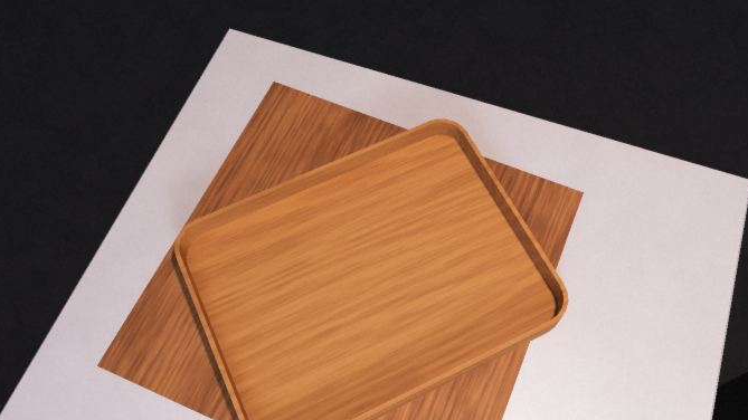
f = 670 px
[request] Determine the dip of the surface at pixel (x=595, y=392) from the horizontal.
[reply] 0°
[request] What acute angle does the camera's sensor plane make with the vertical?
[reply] 63°
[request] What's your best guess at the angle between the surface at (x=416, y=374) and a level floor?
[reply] 0°
